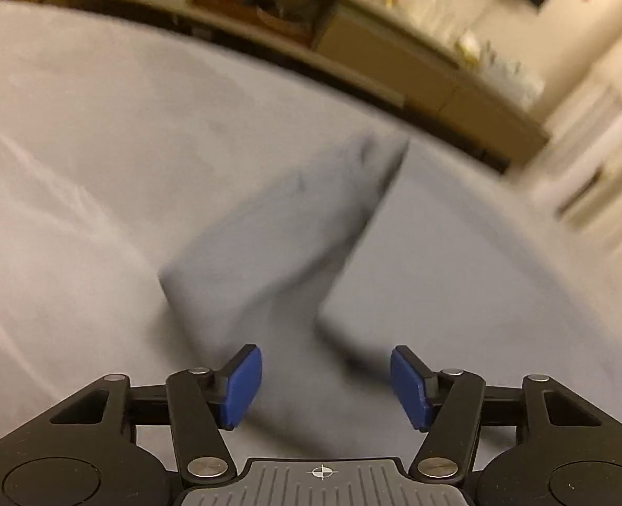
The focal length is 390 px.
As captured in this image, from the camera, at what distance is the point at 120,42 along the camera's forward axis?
0.31 meters

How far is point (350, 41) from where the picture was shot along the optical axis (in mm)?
1292

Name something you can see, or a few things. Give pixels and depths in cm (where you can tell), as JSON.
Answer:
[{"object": "folded grey garment", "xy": [371, 250]}, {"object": "bed", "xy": [32, 172], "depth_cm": 18.5}]

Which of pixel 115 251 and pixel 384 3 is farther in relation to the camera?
pixel 384 3

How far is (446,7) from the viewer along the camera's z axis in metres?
1.39

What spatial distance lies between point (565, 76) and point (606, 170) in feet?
2.07

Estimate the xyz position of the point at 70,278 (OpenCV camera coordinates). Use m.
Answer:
(-0.120, 0.012, 0.166)

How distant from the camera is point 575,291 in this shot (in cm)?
44.9

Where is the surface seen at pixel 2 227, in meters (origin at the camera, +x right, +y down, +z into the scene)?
(-0.166, -0.015, 0.158)

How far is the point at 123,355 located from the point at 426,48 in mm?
1587

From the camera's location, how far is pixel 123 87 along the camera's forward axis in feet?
0.89

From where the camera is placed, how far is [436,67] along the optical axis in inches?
53.71

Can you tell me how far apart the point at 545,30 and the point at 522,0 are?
11.81 inches

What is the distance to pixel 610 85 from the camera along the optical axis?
1.37 meters

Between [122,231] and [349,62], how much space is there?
54.85 inches

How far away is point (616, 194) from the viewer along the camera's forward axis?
4.989 ft

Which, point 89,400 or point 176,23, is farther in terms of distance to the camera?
point 176,23

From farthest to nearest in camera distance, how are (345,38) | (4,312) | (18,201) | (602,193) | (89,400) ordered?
1. (602,193)
2. (345,38)
3. (18,201)
4. (4,312)
5. (89,400)
